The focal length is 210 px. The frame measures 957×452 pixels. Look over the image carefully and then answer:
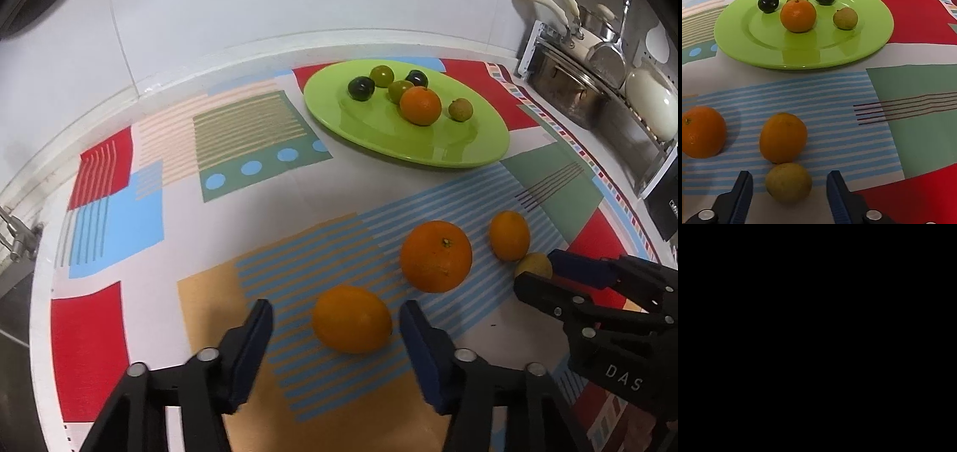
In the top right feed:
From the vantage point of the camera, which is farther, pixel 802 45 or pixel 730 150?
pixel 802 45

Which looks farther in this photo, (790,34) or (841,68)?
(790,34)

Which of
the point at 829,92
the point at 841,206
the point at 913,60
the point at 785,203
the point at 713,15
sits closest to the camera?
the point at 841,206

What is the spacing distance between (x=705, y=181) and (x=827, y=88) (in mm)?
126

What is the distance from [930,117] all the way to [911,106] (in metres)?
0.02

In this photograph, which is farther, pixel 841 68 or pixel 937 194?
pixel 841 68

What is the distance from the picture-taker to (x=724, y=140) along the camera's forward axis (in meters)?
0.14

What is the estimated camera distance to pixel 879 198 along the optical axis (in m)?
0.13

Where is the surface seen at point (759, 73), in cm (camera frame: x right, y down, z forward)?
(-5.7, -3.7, 18.8)

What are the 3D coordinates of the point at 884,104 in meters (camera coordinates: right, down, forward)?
(0.056, -0.007, 0.170)

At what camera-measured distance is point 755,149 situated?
5.72 inches

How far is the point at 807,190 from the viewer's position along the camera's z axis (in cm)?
11.5

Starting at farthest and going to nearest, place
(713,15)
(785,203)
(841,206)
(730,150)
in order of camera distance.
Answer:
(713,15) > (730,150) > (785,203) > (841,206)

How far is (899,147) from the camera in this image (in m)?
0.15

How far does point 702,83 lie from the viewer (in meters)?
0.18

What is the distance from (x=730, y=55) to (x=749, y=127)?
7.6 centimetres

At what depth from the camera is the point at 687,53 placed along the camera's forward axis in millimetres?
212

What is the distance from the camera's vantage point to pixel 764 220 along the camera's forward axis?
0.382ft

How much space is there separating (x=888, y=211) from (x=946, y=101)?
0.12 m

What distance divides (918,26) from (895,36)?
0.179 ft

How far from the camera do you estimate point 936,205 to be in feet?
0.40

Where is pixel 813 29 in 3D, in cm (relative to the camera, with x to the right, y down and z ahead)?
(-0.5, -9.3, 22.1)

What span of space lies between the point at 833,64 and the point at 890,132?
0.235ft
